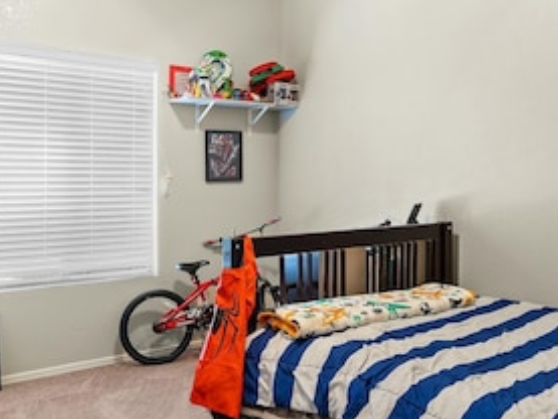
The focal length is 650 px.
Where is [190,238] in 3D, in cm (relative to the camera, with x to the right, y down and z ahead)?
(-56, 18, 410)

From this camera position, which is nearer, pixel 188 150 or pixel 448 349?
pixel 448 349

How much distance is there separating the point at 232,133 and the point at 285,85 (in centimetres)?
47

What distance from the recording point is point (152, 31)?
3.87 meters

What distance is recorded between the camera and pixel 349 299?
258 centimetres

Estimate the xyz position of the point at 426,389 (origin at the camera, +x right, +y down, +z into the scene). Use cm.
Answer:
(40, 48, 177)

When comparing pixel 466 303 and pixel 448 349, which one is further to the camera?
pixel 466 303

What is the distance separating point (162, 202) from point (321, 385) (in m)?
2.25

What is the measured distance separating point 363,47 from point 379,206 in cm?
92

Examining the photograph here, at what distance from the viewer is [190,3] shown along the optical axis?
3.99 m

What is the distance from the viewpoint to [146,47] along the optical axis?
3.85 metres

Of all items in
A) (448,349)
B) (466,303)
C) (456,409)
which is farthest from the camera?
(466,303)

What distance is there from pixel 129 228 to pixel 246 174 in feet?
2.79

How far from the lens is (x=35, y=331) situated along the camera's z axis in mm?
3635

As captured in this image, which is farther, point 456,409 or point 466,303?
point 466,303

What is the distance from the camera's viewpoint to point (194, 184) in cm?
409

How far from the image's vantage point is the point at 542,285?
2.84 metres

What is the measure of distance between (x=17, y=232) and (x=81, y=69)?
3.21ft

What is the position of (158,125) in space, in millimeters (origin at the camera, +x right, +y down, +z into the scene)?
(-738, -519, 3950)

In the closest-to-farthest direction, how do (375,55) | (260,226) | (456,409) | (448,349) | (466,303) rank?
(456,409), (448,349), (466,303), (375,55), (260,226)

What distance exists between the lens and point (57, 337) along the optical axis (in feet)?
12.1

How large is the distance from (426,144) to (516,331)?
1271mm

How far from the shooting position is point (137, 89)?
12.7 ft
